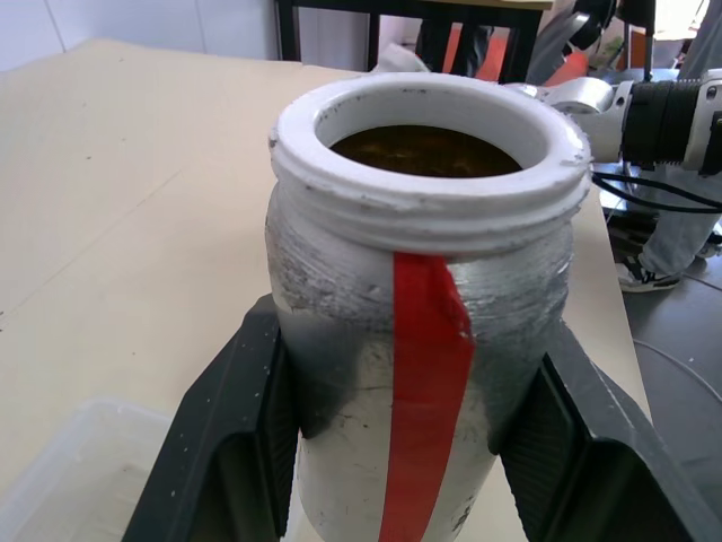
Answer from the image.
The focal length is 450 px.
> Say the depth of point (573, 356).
I'd say 6.9 cm.
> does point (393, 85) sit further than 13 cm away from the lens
No
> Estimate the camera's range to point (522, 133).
That's 6.5 cm.
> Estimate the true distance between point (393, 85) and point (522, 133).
~2.1 cm
